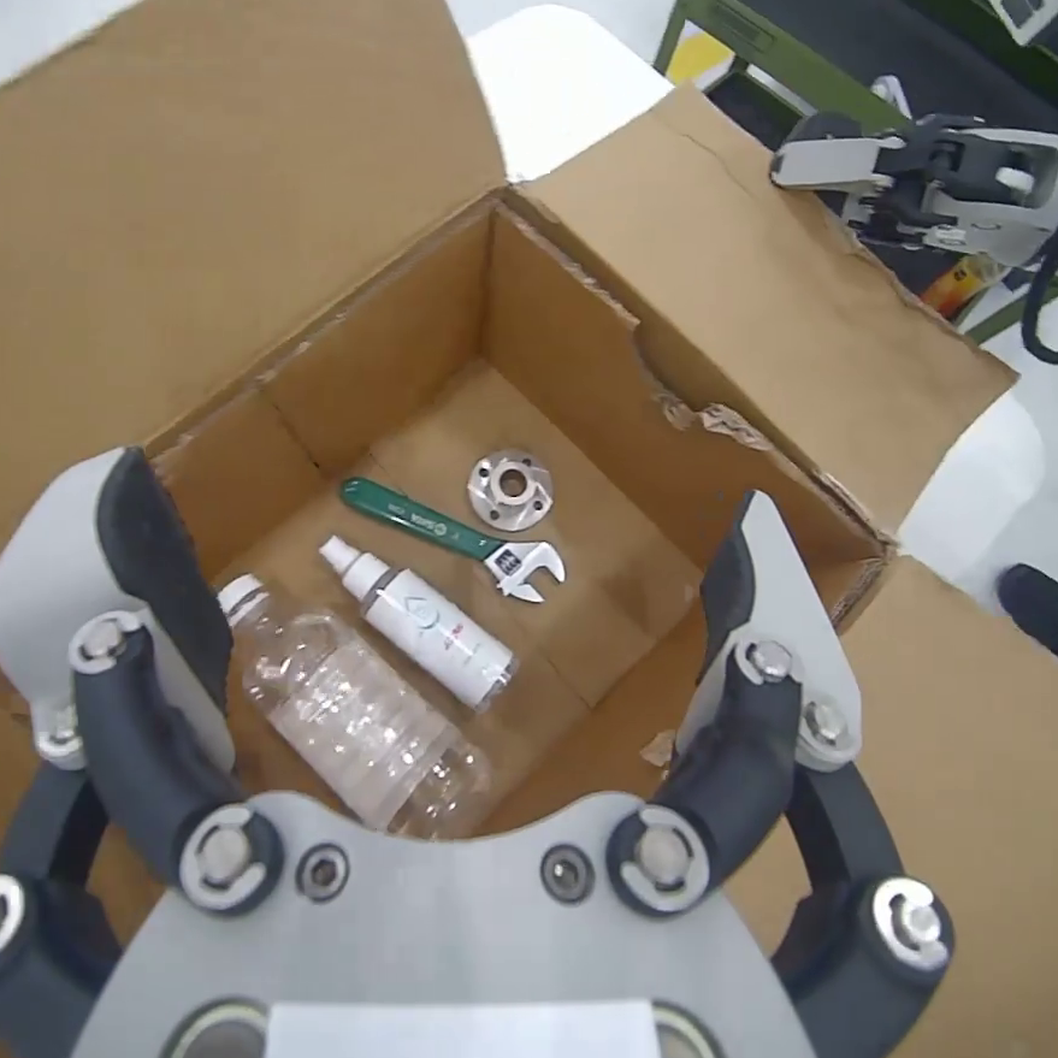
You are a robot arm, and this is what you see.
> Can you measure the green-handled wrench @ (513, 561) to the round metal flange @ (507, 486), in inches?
2.1 inches.
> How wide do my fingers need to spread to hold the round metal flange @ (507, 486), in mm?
57 millimeters.
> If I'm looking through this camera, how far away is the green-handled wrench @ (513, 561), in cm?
37.2 centimeters.
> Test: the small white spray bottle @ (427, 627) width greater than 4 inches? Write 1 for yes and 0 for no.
0
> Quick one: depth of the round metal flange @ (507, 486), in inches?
15.5 inches.
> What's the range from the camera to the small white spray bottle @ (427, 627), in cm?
33.4 centimeters.
